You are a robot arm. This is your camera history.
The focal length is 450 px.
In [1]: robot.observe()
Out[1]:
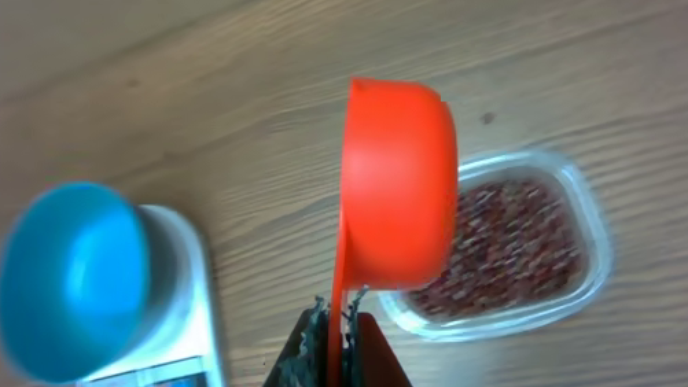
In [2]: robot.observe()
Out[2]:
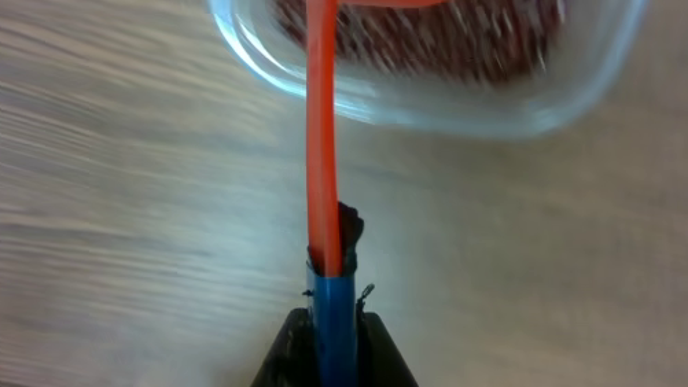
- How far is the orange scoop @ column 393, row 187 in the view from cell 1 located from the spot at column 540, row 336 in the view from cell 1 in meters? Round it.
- Roughly 0.33 meters
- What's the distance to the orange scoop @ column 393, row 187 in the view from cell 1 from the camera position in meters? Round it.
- Roughly 0.09 meters
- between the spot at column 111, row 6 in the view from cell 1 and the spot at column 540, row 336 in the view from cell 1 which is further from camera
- The spot at column 111, row 6 in the view from cell 1
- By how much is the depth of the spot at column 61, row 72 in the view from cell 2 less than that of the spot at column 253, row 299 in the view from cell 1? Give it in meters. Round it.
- 0.16 meters
